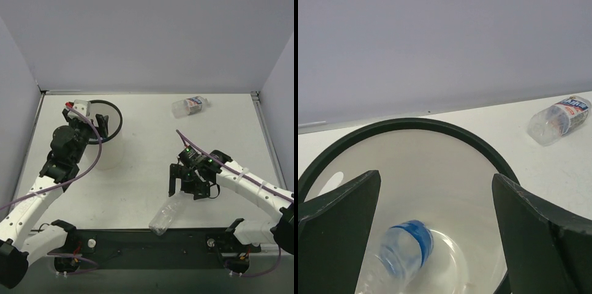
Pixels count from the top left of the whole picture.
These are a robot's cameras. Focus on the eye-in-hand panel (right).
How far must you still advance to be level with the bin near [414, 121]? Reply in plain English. Roughly 4 in ahead of the tips.
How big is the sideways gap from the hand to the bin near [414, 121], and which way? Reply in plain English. My estimate is 1 in left.
